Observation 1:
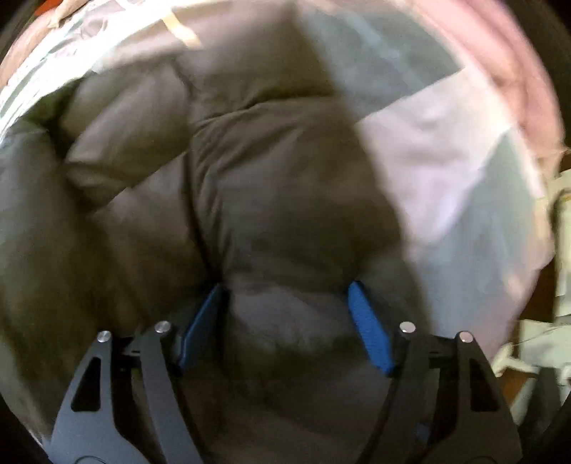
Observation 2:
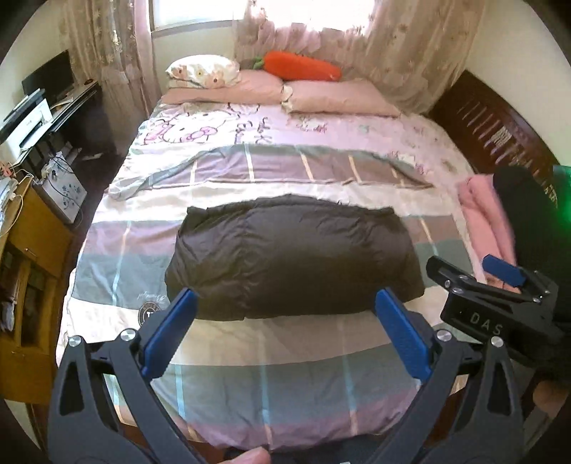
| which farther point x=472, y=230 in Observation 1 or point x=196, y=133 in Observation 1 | point x=472, y=230 in Observation 1 |
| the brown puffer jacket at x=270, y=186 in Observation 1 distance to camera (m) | 0.108 |
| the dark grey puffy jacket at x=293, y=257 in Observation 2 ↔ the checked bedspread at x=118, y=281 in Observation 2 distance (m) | 0.503 |
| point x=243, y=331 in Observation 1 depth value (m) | 0.100 |
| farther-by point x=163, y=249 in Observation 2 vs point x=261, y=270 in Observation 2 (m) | 0.117 |
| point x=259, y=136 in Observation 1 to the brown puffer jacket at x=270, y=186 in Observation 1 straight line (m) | 0.030 |
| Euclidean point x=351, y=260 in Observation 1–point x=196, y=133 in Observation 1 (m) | 0.117 |
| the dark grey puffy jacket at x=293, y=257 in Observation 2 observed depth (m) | 0.437 |
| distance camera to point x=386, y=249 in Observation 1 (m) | 0.118 |
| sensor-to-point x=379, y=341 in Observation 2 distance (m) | 0.491 |
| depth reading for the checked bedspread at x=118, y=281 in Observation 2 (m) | 0.480 |
